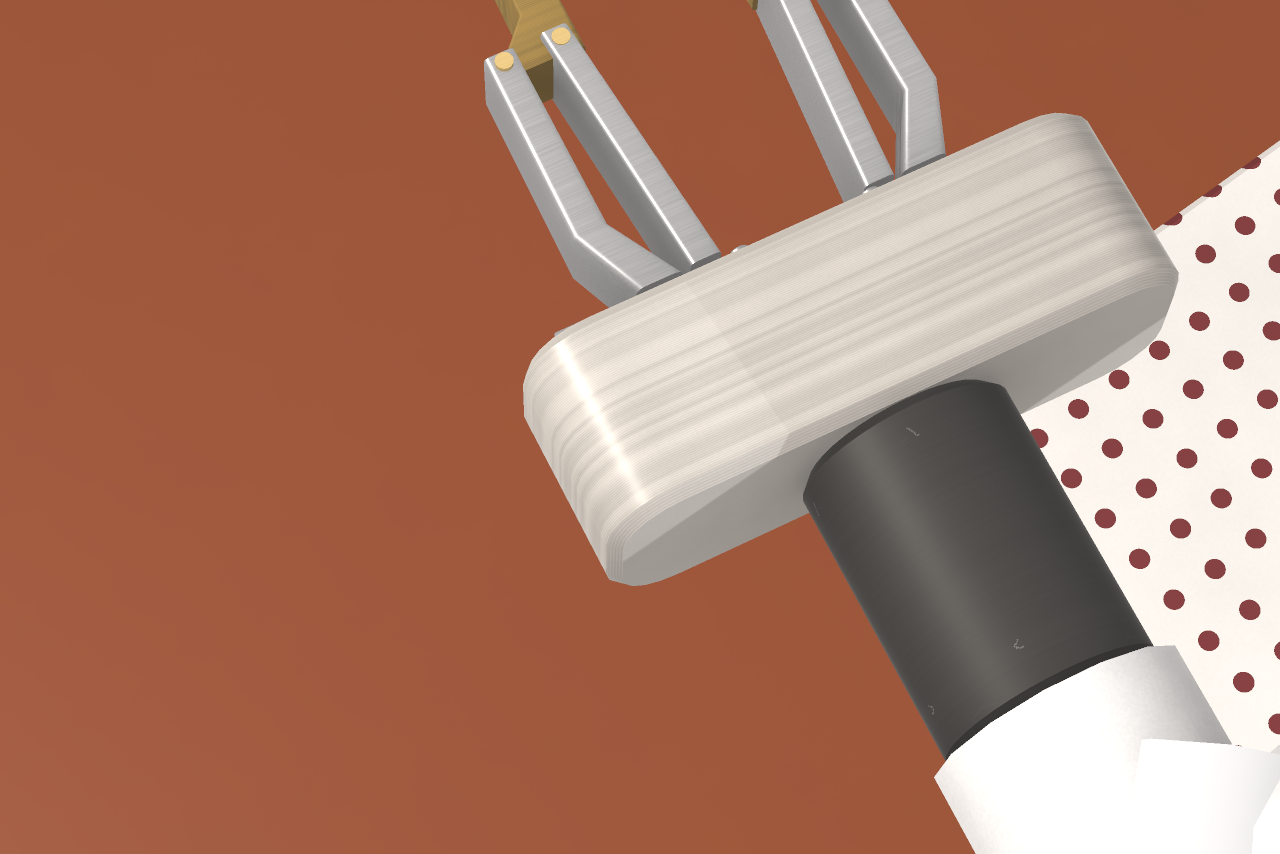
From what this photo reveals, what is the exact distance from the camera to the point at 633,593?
194.4 cm

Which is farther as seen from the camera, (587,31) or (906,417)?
(587,31)

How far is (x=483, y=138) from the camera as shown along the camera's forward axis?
6.687ft

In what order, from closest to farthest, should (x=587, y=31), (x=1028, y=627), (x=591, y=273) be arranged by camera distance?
1. (x=1028, y=627)
2. (x=591, y=273)
3. (x=587, y=31)

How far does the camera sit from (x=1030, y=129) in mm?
844

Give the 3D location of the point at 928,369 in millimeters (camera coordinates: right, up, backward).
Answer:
(65, 13, -821)

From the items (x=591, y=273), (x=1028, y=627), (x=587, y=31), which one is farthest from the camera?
(x=587, y=31)

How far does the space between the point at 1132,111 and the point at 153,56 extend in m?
0.552

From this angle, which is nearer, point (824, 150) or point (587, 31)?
point (824, 150)

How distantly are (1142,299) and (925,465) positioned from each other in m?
0.070

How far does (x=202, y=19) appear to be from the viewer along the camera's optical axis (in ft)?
6.768

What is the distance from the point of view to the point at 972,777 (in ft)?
2.620

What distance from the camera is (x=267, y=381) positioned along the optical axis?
6.513ft

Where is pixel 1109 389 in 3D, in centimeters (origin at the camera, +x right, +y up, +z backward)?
(12.6, 1.0, -97.9)

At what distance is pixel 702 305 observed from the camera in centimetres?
82.6

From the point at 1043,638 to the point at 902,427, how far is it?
5.8 centimetres

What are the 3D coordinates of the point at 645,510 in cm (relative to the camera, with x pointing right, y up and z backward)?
(0.1, -1.9, -81.1)

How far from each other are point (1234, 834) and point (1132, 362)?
0.779ft

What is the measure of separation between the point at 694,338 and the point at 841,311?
34 mm

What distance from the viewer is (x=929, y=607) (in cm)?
80.8

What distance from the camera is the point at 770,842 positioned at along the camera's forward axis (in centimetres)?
189.6

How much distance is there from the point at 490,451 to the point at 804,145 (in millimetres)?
252
